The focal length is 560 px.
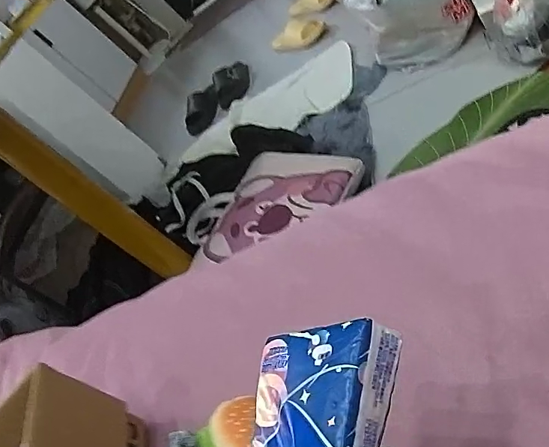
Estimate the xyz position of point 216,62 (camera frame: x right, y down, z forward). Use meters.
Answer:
(-0.245, -0.664, 2.223)

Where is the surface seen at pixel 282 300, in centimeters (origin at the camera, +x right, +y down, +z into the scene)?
(0.5, 4.8, 34.6)

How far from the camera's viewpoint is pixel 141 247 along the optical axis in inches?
43.52

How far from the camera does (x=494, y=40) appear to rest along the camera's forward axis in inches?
43.02

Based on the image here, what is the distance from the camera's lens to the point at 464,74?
1118mm

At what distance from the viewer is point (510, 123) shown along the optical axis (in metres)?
0.94

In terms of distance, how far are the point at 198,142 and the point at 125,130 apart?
243mm

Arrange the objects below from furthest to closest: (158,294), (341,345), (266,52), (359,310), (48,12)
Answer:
(48,12), (266,52), (158,294), (359,310), (341,345)

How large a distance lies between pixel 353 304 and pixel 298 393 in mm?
173

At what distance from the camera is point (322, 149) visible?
126.7 cm

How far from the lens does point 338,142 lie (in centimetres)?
124.0

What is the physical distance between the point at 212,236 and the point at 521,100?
0.66 meters

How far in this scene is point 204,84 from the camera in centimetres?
213.7

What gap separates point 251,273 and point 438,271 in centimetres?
14.6

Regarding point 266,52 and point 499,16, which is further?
point 266,52

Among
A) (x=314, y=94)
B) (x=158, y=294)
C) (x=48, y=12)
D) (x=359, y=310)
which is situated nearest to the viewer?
(x=359, y=310)

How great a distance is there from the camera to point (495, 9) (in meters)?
1.01

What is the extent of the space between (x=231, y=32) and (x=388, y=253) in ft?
7.31

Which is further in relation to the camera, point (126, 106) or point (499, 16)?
point (126, 106)

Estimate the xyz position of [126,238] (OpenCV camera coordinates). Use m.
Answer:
(-0.294, 0.024, 1.083)

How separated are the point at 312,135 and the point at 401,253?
1061mm

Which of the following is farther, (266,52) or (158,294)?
(266,52)

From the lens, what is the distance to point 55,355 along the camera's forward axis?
1.712 ft
